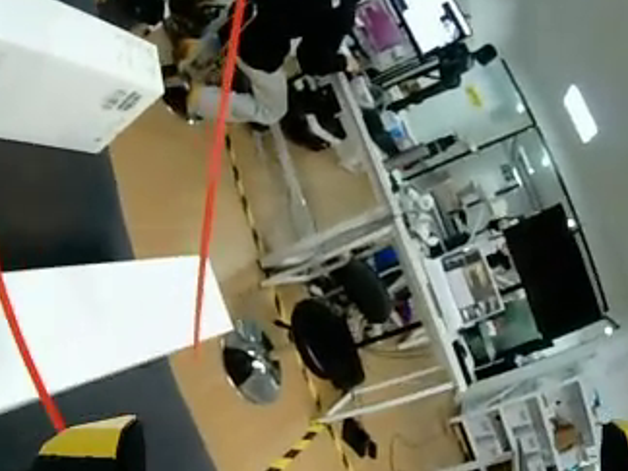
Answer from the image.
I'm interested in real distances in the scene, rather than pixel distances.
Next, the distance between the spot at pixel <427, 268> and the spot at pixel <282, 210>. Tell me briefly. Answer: I'd say 3.4 feet.
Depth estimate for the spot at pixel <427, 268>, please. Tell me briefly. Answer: Looks like 5.9 feet.
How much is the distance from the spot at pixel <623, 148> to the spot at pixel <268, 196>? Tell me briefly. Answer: Estimated: 10.7 feet.
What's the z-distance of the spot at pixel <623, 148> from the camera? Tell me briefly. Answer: Close to 9.8 feet.
